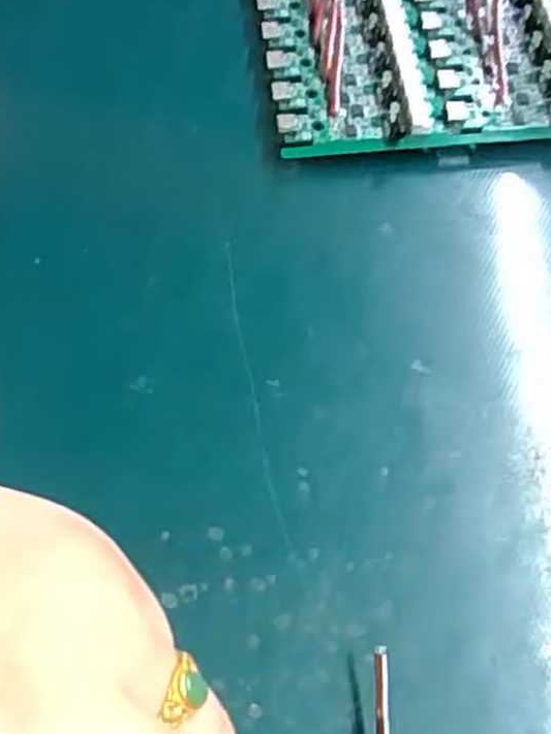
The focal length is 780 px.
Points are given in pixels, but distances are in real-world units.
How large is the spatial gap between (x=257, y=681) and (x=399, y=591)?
0.05 m

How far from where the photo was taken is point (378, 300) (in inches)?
10.55

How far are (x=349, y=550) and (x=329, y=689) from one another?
0.132 feet

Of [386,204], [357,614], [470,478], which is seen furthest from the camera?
[386,204]

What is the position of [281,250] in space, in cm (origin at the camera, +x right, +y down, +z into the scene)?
(0.2, -4.1, 28.1)

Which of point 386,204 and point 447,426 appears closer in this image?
point 447,426

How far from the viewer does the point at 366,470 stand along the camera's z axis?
24.2 cm

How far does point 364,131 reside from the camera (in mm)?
296

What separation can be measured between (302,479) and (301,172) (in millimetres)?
124

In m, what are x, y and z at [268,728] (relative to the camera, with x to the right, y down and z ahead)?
(-0.002, 0.099, 0.205)

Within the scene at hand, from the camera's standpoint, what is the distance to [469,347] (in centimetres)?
26.2

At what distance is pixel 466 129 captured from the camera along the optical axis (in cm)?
29.9

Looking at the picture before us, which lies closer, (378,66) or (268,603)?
(268,603)

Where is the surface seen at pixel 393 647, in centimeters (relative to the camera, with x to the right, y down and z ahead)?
(3.4, 8.0, 21.6)

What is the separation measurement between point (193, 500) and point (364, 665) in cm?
7.0

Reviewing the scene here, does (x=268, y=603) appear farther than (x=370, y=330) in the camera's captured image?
No

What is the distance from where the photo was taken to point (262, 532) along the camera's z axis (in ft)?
0.76

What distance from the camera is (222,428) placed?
24.7 centimetres

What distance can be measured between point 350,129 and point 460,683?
7.74 inches

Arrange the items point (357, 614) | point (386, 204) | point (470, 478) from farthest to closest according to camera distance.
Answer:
1. point (386, 204)
2. point (470, 478)
3. point (357, 614)

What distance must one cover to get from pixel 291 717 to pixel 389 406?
10.1cm

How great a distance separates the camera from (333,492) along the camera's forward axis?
0.24 metres

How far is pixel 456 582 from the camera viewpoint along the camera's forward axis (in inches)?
8.88
